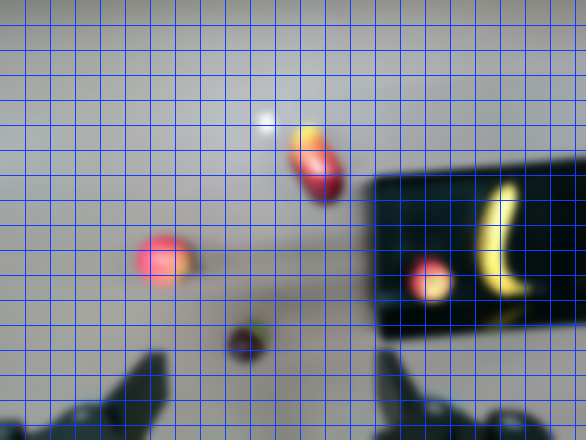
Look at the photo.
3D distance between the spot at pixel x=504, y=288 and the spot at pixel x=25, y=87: 828 mm.
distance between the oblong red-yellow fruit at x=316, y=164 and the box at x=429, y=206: 210 mm.
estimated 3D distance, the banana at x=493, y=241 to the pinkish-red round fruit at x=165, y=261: 506 mm.
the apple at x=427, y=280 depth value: 538 mm.
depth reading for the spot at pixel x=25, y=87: 548 mm.
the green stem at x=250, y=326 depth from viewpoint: 587 mm.
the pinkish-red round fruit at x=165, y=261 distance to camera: 524 mm.
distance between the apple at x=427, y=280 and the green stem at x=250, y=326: 291 mm.
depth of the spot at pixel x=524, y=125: 563 mm.
